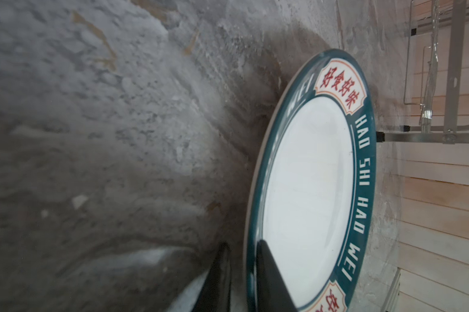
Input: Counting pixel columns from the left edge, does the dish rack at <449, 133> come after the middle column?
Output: yes
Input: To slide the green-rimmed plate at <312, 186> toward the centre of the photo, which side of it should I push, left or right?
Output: right
